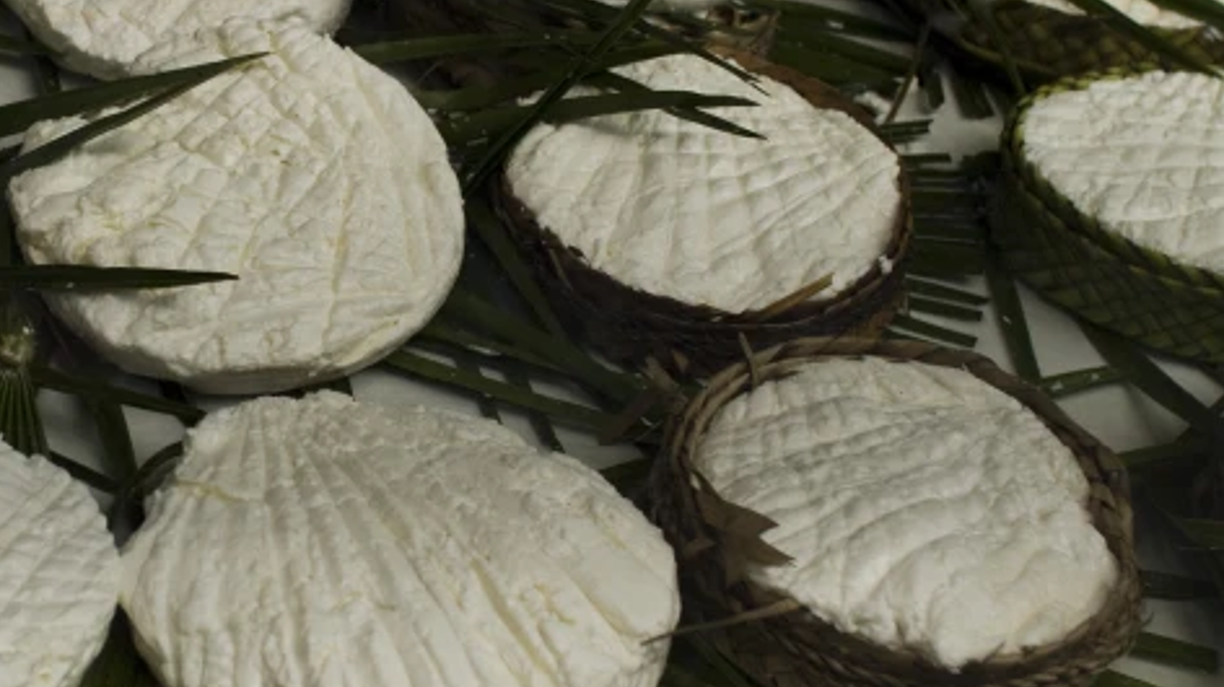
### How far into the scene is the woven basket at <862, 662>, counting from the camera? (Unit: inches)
31.5 in.

